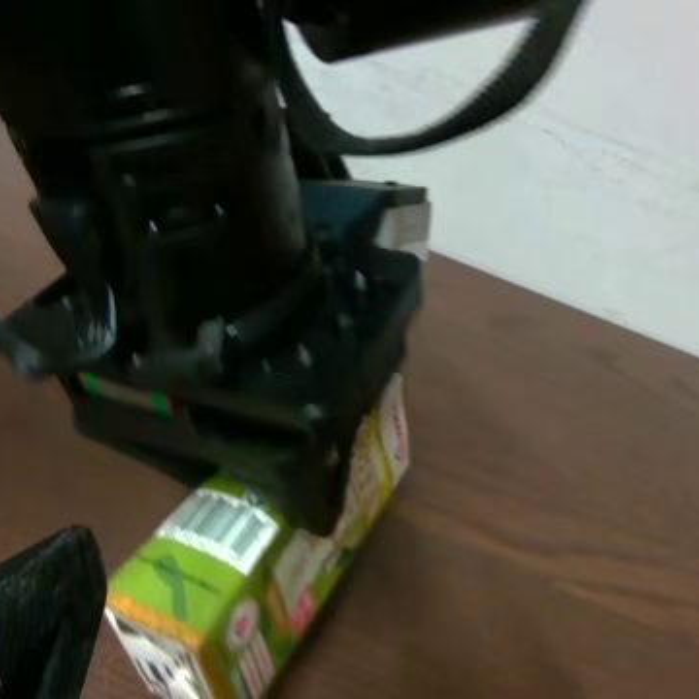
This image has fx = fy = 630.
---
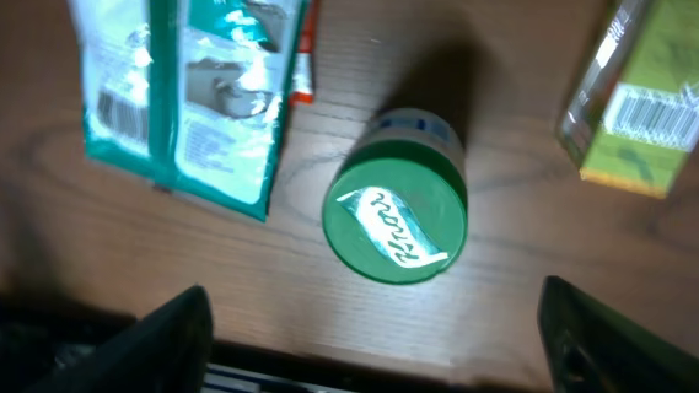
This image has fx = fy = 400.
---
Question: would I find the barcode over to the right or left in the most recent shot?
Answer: Right

